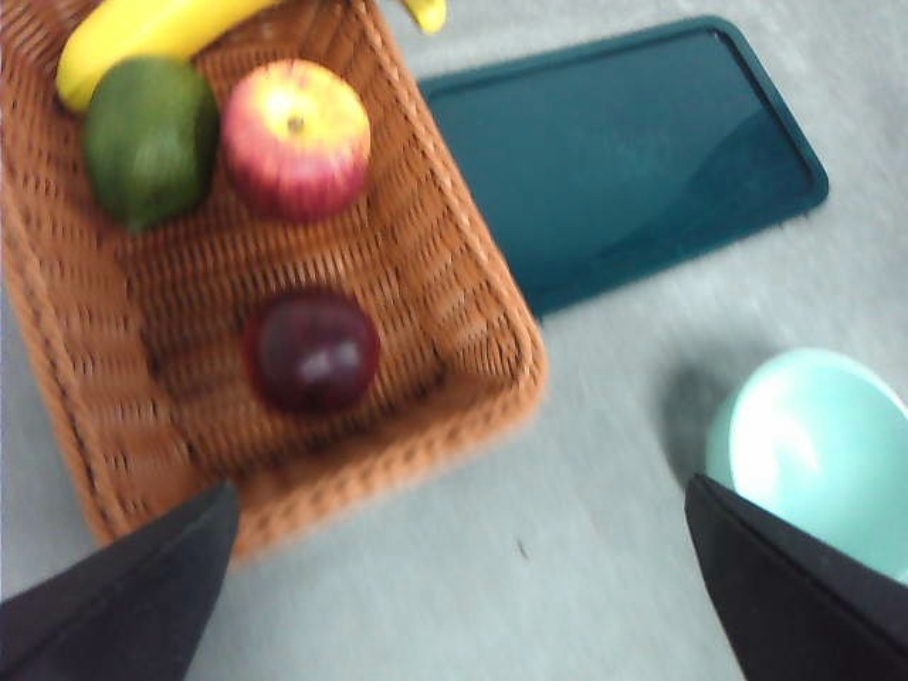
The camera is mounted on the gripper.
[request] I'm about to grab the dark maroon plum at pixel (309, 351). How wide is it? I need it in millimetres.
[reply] 55
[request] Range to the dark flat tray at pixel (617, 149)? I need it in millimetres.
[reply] 420
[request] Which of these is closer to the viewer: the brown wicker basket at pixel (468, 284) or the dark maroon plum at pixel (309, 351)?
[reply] dark maroon plum
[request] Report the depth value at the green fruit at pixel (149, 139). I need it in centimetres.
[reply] 29
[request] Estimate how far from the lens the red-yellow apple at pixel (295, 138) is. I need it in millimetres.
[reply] 287
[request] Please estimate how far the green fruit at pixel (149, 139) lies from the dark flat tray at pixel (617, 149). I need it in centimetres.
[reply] 28
